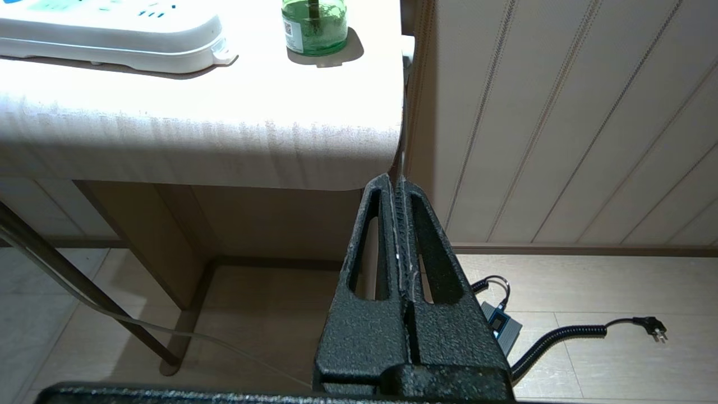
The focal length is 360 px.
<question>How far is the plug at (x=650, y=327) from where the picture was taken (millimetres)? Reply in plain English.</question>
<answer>Looking through the camera, the plug at (x=650, y=327) is about 827 mm away.</answer>
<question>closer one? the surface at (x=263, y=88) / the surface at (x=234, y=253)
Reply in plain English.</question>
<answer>Of the surface at (x=263, y=88) and the surface at (x=234, y=253), the one in front from the camera's view is the surface at (x=263, y=88).</answer>
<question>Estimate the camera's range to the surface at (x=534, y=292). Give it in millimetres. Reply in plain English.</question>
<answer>The distance from the camera to the surface at (x=534, y=292) comes out to 897 mm.</answer>
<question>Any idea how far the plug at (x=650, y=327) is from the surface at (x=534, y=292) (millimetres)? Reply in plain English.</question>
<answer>The real-world distance between the plug at (x=650, y=327) and the surface at (x=534, y=292) is approximately 253 mm.</answer>
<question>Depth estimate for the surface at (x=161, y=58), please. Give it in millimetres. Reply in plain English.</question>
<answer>The surface at (x=161, y=58) is at a depth of 185 mm.</answer>
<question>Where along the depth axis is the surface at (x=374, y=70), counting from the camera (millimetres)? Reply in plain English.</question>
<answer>The depth at the surface at (x=374, y=70) is 197 mm.</answer>
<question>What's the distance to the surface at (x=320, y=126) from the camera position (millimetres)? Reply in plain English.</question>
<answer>From the lens, the surface at (x=320, y=126) is about 174 mm away.</answer>
